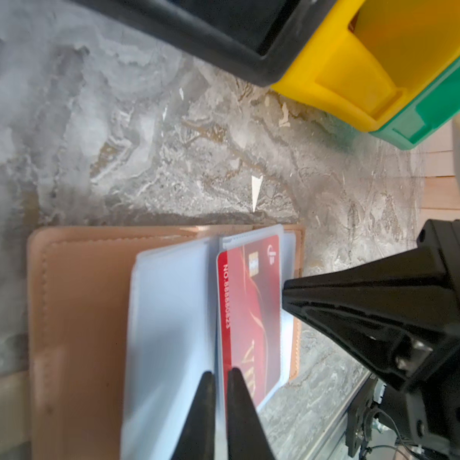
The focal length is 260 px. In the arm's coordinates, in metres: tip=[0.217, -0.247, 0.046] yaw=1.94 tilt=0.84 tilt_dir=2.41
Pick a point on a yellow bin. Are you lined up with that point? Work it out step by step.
Yellow bin: at (370, 58)
Spot straight below the gripper: (185, 356)
Offset right in the picture ≈ 0.082 m
Offset up in the picture ≈ 0.126 m
Picture right, in the arm's axes = (cos(yaw), sin(yaw)) = (cos(1.94), sin(1.94)) = (-0.361, 0.933)
Picture up, in the arm's axes = (-sin(yaw), cos(yaw)) = (-0.933, -0.361)
Move = offset right × picture right + offset up × picture up = 0.082 × (-0.361, 0.933) + 0.126 × (-0.933, -0.361) = (-0.147, 0.031) m
Goal = tip + move = (0.217, -0.247) + (-0.147, 0.031) = (0.070, -0.216) m
Length of the move = √((-0.147)² + 0.031²) = 0.150 m
Lined up (within 0.02 m)? 0.150 ≥ 0.02, so no
